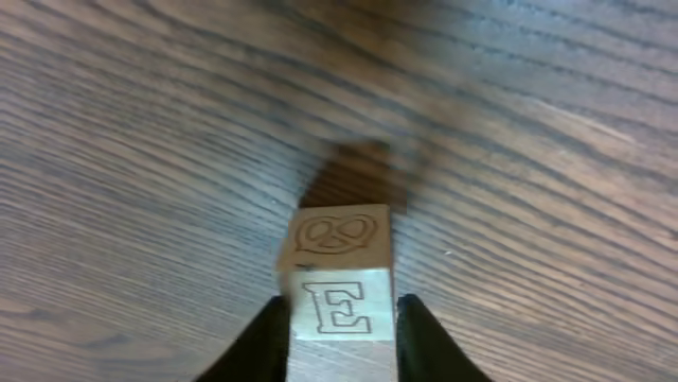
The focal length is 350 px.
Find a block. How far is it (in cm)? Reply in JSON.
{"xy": [335, 261], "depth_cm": 8.9}
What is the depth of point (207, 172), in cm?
11.2
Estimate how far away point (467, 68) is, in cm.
8.7
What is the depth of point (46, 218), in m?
0.130
